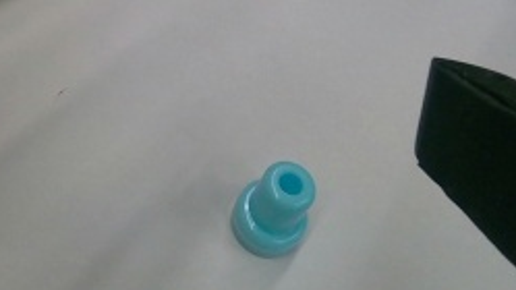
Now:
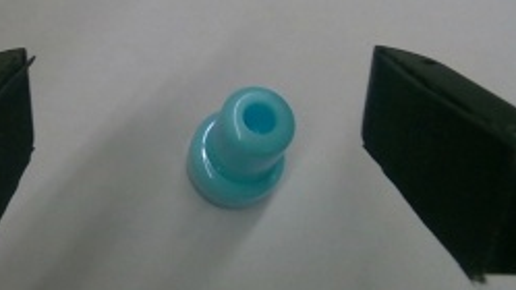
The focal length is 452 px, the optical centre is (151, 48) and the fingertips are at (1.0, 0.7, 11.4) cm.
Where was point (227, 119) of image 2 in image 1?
[266, 183]
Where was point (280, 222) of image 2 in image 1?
[305, 269]
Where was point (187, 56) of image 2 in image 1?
[230, 136]
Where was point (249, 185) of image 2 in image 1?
[281, 237]
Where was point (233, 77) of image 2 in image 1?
[266, 153]
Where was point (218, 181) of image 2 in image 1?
[257, 233]
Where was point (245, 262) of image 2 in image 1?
out of view
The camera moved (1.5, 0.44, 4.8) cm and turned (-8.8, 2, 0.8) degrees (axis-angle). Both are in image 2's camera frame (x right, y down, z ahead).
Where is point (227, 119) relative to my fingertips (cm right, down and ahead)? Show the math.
In image 1: (266, 183)
Lens distortion: small
Corrected for the turn = (266, 183) rotated by (8.8, -2, -0.8) degrees = (247, 108)
Disparity in x = 247 - 227 = 20 px
Pixels from centre = 247 - 151 = 96 px
Depth = (focal length * move right - pixels from centre * move ahead) / disparity = (452 * 1.5 - 96 * 4.8) / 20 = (678 - 460.8) / 20 = 217.2 / 20 = 10.9 cm
Right of the camera = (x - centre x) * depth / focal length = (227 - 151) * 10.9 / 452 = 1.8 cm
Down from the camera = (y - centre y) * depth / focal length = (119 - 48) * 10.9 / 452 = 1.7 cm
From the fingertips = (right, down, depth) - fingertips = (1.8, 1.7, 10.9) - (1.0, 0.7, 11.4) = (0.8, 1.0, -0.5) cm
Would closing now pinch that exact spot? yes
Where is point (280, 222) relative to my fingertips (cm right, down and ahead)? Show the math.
In image 1: (305, 269)
Lens distortion: small
Corrected for the turn = (305, 269) rotated by (8.8, -2, -0.8) degrees = (282, 185)
Disparity in y = 185 - 222 = -37 px
Pixels from centre = 185 - 48 = 137 px
Depth = (focal length * move down - pixels from centre * move ahead) / disparity = (452 * 0.44 - 137 * 4.8) / (-37) = (198.88 - 657.6) / (-37) = -458.72 / (-37) = 12.4 cm
Right of the camera = (x - centre x) * depth / focal length = (280 - 151) * 12.4 / 452 = 3.5 cm
Down from the camera = (y - centre y) * depth / focal length = (222 - 48) * 12.4 / 452 = 4.8 cm
From the fingertips = (right, down, depth) - fingertips = (3.5, 4.8, 12.4) - (1.0, 0.7, 11.4) = (2.5, 4.1, 1.0) cm
Would closing now pinch that exact spot? no
